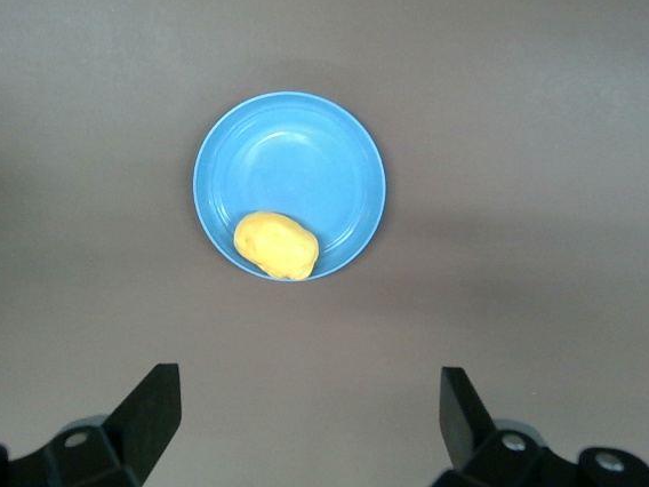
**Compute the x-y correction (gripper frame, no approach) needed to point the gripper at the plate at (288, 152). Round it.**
4 cm to the left; 9 cm up

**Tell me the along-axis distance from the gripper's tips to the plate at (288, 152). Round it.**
32 cm

